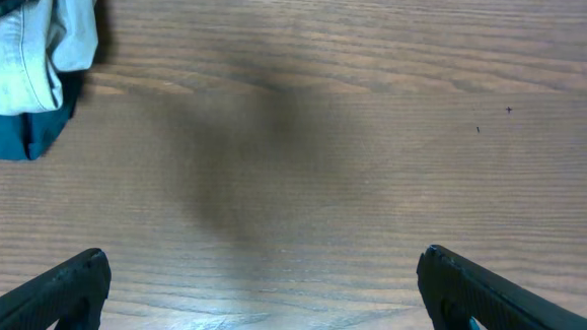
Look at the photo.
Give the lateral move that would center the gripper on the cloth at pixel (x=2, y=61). 181 mm to the left
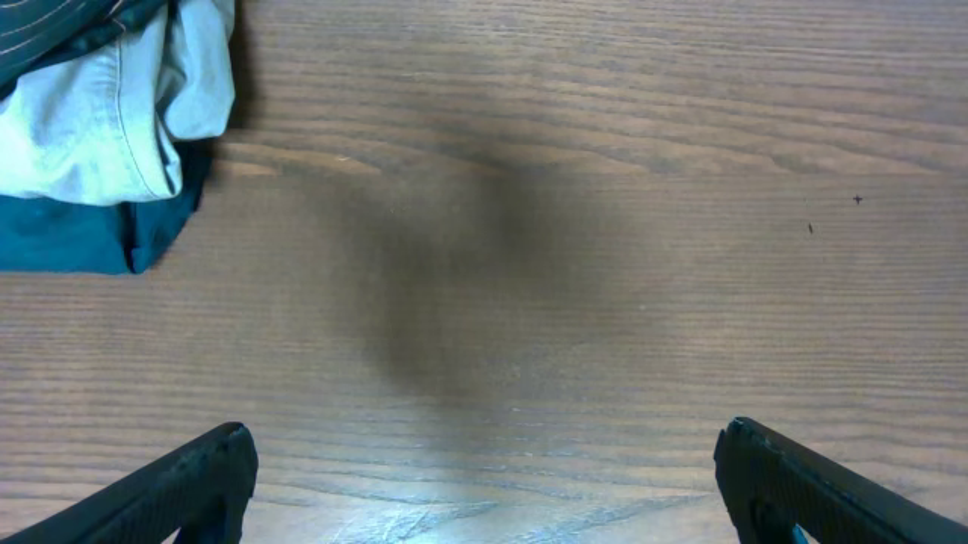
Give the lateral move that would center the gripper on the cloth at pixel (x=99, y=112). 178 mm to the left
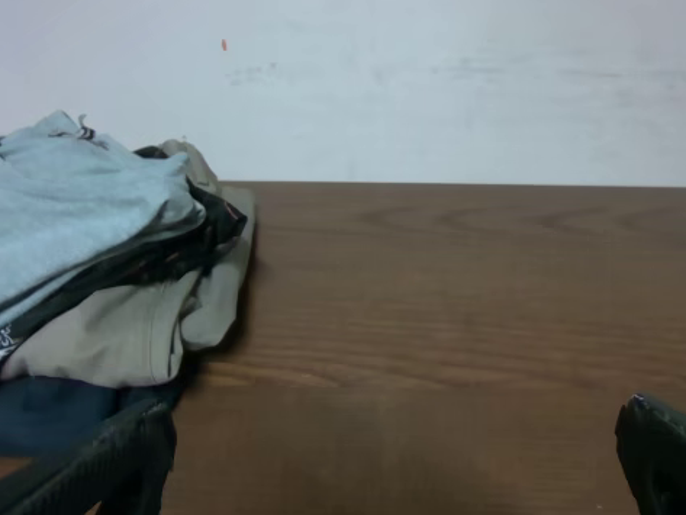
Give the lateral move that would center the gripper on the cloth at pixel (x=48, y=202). 211 mm to the left
